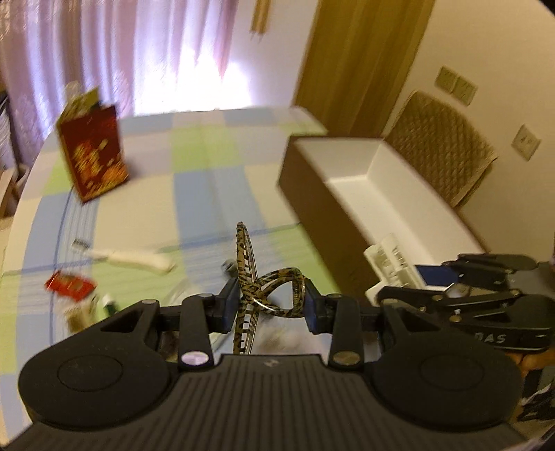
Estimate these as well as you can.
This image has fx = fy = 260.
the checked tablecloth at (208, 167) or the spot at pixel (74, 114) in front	spot at pixel (74, 114)
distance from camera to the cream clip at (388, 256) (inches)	7.8
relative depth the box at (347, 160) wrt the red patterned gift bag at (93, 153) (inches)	7.7
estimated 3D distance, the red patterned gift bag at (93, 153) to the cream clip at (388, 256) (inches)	17.1
